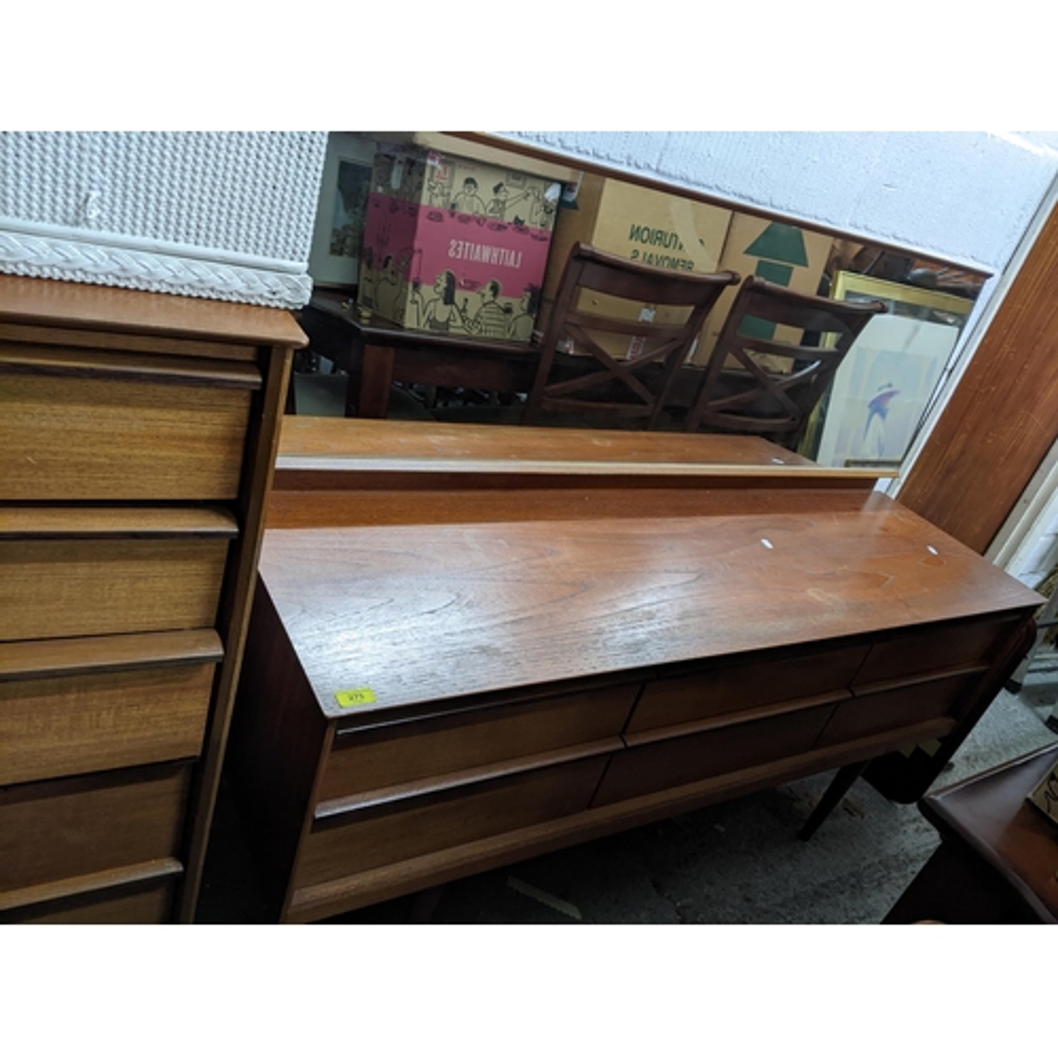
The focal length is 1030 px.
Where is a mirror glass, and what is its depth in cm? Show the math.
Pixel: (621, 229)
Edge pixels: (316, 229), (957, 350)
Apparent span = √((957 − 316)² + (350 − 229)²) = 652 px
Real span ≈ 114.6 cm
Depth = focal length × real span ÷ apparent span = 1030 × 114.6 ÷ 652 = 181.0 cm
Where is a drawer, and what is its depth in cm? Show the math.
Pixel: (472, 739)
Edge pixels: (324, 773), (633, 701)
Apparent span = √((633 − 324)² + (773 − 701)²) = 317 px
Real span ≈ 43.0 cm
Depth = focal length × real span ÷ apparent span = 1030 × 43.0 ÷ 317 = 139.7 cm
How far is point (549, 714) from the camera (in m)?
1.448
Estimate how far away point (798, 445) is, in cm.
242.9
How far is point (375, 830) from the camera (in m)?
1.404
